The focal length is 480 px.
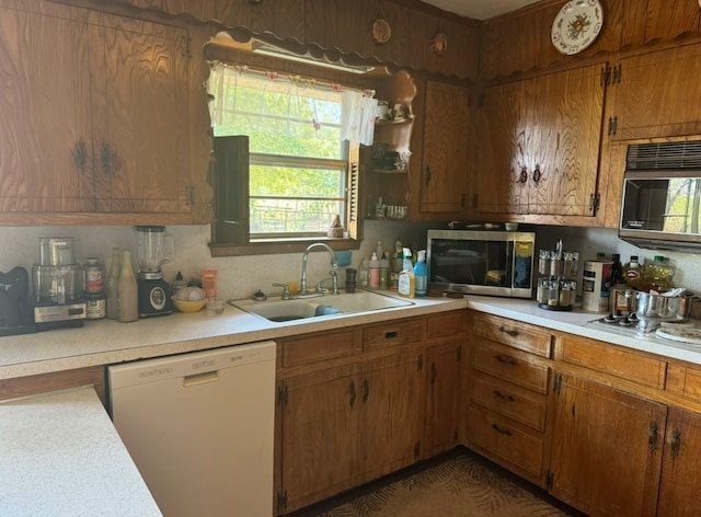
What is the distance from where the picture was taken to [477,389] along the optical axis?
2.72 m

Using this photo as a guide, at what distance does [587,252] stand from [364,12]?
1.85 meters

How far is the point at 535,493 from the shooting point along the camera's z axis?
97.2 inches

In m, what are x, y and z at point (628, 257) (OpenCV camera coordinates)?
(1.53, 0.00, 2.63)

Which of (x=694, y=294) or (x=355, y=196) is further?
(x=355, y=196)

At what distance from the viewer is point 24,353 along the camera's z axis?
1599mm

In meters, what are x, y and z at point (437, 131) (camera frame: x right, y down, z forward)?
(0.52, -0.75, 2.82)

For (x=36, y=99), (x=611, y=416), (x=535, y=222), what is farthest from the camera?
(x=535, y=222)

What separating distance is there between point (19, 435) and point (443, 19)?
272 centimetres

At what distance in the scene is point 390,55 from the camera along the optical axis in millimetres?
2516

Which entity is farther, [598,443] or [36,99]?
[598,443]

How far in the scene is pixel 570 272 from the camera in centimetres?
248

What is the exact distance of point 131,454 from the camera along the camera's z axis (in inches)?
66.8

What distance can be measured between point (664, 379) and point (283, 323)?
5.21ft

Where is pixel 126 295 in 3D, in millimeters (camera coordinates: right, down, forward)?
(-941, 154, 1999)

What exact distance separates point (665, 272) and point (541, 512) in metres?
1.37

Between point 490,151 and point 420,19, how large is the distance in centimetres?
87

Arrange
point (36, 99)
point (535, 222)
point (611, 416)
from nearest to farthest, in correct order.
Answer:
point (36, 99)
point (611, 416)
point (535, 222)

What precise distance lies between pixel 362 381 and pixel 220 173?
4.18 feet

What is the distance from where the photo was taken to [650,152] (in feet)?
7.30

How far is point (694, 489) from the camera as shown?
1.87 m

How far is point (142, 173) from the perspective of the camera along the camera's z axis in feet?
6.27
